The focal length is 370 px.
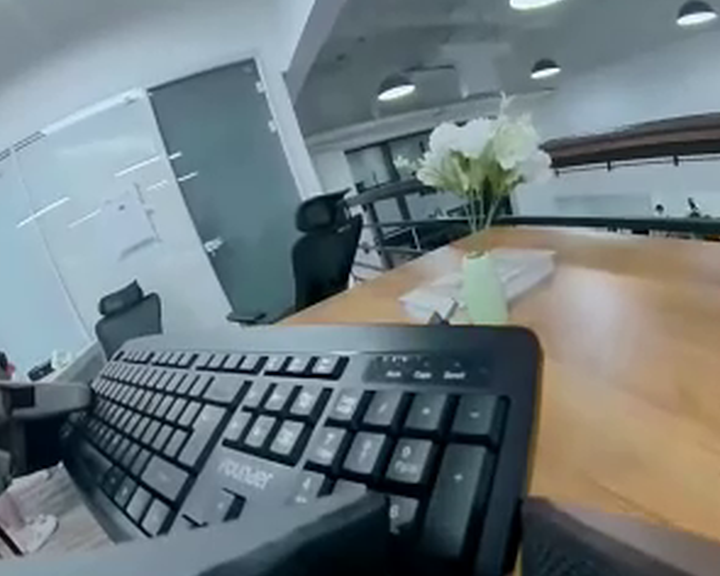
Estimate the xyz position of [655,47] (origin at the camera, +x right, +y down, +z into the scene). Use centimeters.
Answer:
(418.3, -383.2, 389.8)

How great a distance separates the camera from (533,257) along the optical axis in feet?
2.132

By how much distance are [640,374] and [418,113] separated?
5.976 m

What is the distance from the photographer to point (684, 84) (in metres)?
3.726

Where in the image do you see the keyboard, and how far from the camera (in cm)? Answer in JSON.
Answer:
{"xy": [303, 416], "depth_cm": 12.8}

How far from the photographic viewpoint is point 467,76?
5.174 m

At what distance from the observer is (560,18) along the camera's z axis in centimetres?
460.3

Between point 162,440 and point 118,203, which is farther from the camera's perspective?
point 118,203

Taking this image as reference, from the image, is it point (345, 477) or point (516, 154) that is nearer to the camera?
point (345, 477)

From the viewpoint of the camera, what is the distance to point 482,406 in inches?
4.08

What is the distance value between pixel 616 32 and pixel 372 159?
4.430 m

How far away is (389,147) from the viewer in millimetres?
6054

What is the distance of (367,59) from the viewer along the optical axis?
516.3 cm

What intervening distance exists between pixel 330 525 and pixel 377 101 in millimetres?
5991

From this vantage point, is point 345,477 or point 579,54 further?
point 579,54

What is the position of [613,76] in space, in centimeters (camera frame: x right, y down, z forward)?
(399.4, -367.8, 475.8)

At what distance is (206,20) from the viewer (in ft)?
8.652

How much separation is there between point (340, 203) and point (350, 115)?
417.3 centimetres
